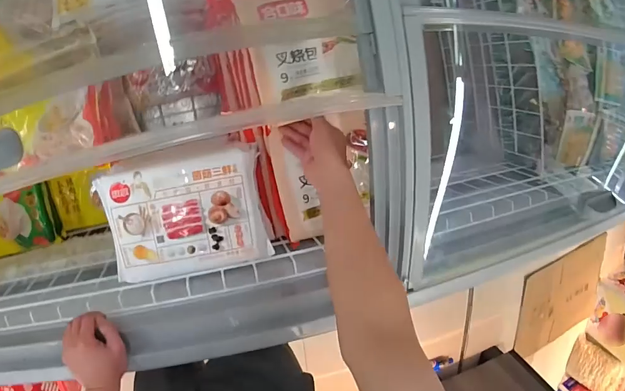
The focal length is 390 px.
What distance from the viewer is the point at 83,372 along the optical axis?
40.4cm

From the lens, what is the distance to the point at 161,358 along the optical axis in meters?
0.493

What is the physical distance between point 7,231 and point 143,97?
50.1 centimetres

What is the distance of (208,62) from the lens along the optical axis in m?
0.866

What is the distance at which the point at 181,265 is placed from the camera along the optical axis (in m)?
0.557

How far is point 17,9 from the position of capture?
0.434m

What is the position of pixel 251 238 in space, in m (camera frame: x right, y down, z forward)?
(-0.093, 0.067, 0.584)

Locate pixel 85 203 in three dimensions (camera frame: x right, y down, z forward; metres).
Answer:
(-0.589, 0.011, 0.884)

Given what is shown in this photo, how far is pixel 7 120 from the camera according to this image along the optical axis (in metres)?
0.500

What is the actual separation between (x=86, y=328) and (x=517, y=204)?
2.528 ft

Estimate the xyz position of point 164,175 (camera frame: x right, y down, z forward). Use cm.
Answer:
(-21.4, -3.1, 53.1)

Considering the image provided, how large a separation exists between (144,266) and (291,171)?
280 mm

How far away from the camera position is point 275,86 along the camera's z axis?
1.828 feet

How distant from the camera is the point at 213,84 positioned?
91.8 cm

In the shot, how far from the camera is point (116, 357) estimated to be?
431 mm
